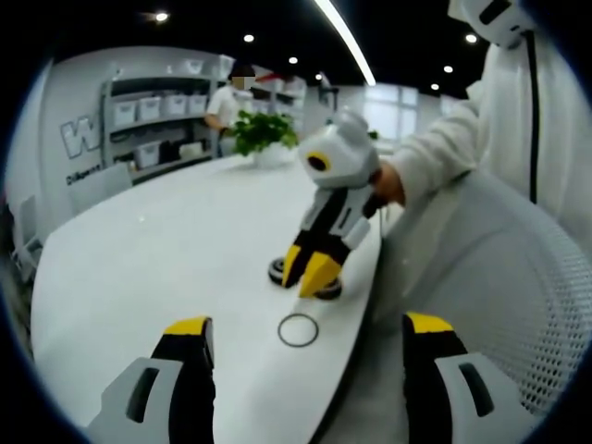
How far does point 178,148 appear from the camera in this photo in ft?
6.198

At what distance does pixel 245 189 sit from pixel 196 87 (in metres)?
2.546

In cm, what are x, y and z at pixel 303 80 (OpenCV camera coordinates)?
(1.2, -362.8, 386.2)

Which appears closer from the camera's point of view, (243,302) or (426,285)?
(426,285)

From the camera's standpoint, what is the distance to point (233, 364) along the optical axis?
0.151 meters

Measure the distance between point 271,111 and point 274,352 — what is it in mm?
3882

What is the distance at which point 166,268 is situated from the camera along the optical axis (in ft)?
0.872

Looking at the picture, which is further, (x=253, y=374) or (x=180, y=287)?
(x=180, y=287)

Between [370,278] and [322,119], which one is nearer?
[370,278]

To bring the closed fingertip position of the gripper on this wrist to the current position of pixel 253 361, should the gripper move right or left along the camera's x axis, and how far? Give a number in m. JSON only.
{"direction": "left", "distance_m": 0.052}

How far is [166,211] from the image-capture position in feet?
1.549

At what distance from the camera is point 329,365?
15.7 centimetres

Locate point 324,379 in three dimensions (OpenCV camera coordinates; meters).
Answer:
(0.019, 0.142, 0.143)

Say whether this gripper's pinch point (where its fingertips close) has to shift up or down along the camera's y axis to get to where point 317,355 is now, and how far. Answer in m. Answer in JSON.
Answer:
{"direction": "down", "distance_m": 0.070}

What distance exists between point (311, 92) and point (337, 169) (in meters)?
5.276

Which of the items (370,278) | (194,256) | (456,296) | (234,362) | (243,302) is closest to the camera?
(456,296)

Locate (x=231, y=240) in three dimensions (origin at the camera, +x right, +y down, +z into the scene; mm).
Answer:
(-134, 25, 351)

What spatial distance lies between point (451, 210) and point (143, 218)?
2.272 feet

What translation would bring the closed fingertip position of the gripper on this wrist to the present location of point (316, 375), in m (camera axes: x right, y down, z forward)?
(0.009, 0.081, 0.032)

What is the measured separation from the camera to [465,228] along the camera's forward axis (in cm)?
16.5

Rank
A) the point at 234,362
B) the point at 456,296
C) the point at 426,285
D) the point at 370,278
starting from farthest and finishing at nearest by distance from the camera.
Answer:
the point at 370,278, the point at 426,285, the point at 234,362, the point at 456,296

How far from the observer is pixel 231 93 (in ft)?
4.572

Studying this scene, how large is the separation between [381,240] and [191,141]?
3.063m

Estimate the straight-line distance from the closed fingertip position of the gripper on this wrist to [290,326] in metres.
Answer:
0.100

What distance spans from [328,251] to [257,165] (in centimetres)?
88.1

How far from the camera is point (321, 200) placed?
240mm

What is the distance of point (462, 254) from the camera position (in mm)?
153
